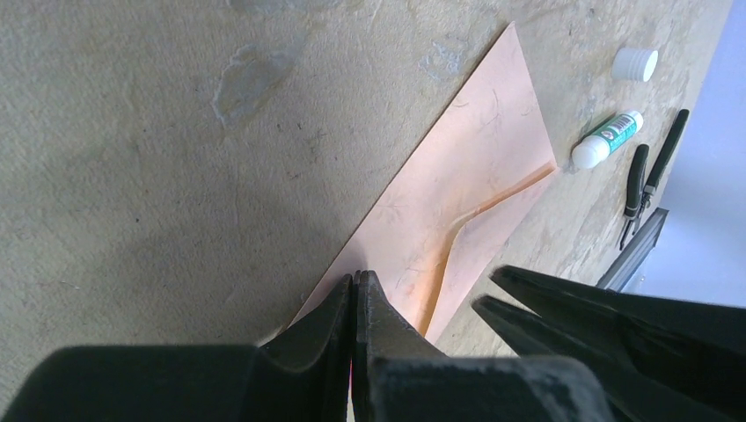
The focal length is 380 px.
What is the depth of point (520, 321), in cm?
13.4
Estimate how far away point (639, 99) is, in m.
0.322
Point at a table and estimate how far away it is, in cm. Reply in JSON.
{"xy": [132, 175], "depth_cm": 8.6}
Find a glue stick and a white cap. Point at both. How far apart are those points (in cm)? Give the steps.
Glue stick: at (607, 139), depth ≈ 25.5 cm
White cap: at (636, 64), depth ≈ 24.4 cm
Offset across the image ≈ 4.9 cm
Depth offset = 25.5 − 24.4 = 1.1 cm
Total distance = √(offset across the image² + depth offset²) = √(4.9² + 1.1²) = 5.0 cm
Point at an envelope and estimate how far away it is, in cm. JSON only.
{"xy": [475, 158], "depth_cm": 18.0}
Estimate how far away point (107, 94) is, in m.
0.078
